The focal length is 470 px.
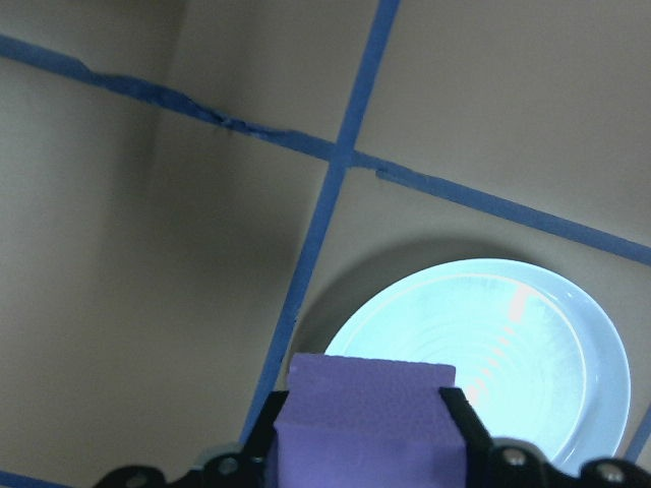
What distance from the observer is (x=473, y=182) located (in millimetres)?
264

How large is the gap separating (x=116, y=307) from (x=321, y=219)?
0.416 feet

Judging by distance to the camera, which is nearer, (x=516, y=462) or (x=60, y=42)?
(x=516, y=462)

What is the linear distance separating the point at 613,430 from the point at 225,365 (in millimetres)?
242

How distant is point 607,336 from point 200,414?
0.247 meters

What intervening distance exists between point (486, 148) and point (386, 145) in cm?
5.7

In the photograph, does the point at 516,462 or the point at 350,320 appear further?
the point at 350,320

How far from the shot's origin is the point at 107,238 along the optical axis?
0.258 meters

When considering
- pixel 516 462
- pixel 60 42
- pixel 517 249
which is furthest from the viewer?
pixel 517 249

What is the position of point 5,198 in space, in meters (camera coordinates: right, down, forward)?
(-0.173, -0.024, 0.250)

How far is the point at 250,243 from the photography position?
26.4 centimetres

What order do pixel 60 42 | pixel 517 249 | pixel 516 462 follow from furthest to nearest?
pixel 517 249
pixel 60 42
pixel 516 462

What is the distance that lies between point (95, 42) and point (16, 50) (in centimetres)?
3.9

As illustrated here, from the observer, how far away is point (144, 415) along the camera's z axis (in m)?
0.282

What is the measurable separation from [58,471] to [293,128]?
252 mm

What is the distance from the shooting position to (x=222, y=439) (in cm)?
28.9

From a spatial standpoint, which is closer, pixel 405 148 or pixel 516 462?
pixel 516 462

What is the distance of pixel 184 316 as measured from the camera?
270mm

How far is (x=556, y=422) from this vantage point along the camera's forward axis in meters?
0.296

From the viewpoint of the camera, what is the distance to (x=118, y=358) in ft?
0.896

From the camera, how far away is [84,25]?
0.233m

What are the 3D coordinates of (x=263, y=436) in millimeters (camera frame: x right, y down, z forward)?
(-18, 52, 125)

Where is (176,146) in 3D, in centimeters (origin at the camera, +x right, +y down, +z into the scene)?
(-8.1, -5.1, 25.0)
